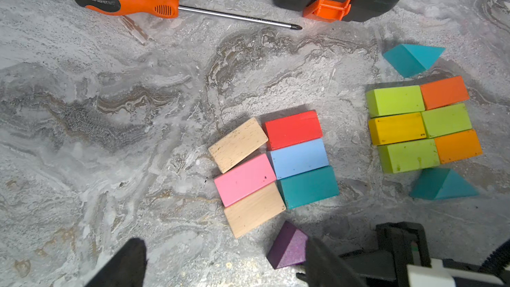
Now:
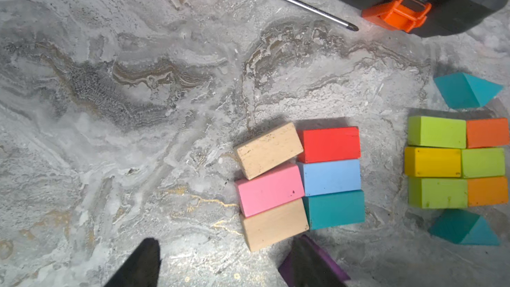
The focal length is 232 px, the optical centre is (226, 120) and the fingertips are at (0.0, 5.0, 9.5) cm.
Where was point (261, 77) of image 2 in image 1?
[222, 85]
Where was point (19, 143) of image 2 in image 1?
[28, 176]
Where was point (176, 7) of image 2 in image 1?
[142, 43]
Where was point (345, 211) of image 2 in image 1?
[318, 187]
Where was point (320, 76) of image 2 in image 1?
[275, 74]
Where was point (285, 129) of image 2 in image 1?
[248, 124]
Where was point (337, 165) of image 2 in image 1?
[301, 146]
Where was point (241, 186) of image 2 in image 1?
[217, 180]
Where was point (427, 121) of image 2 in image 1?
[381, 93]
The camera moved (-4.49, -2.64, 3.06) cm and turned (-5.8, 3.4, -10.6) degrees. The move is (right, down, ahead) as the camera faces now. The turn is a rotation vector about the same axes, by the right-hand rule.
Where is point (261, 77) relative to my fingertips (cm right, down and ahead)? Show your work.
In image 1: (222, 85)
Lens distortion: small
Corrected for the turn = (222, 85) rotated by (5.8, -3.4, 10.6) degrees = (217, 59)
Shift in x = 217 − 261 = -44 px
Pixels from centre = 217 − 226 = -9 px
Depth = (focal length × move right − pixels from centre × move ahead) / shift = (232 × (-4.49) − (-9) × 3.06) / (-44) = (-1041.68 − (-27.54)) / (-44) = -1014.14 / (-44) = 23.0 cm
Right of the camera ≈ 3.4 cm
Down from the camera ≈ -4.0 cm
From the fingertips = (right, down, depth) − fingertips = (3.4, -4.0, 23.0) − (0.0, 5.0, 9.5) = (3.4, -9.0, 13.5) cm
Would closing now pinch that exact spot? no
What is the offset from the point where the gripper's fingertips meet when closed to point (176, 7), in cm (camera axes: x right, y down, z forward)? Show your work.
In image 1: (142, 43)
Lens distortion: small
Corrected for the turn = (142, 43) rotated by (5.8, -3.4, 10.6) degrees = (141, -3)
Shift in x = 141 − 176 = -35 px
Pixels from centre = 141 − 226 = -85 px
Depth = (focal length × move right − pixels from centre × move ahead) / shift = (232 × (-4.49) − (-85) × 3.06) / (-35) = (-1041.68 − (-260.1)) / (-35) = -781.58 / (-35) = 22.3 cm
Right of the camera ≈ -4.8 cm
Down from the camera ≈ -10.1 cm
From the fingertips = (right, down, depth) − fingertips = (-4.8, -10.1, 22.3) − (0.0, 5.0, 9.5) = (-4.8, -15.1, 12.8) cm
Would closing now pinch that exact spot? no
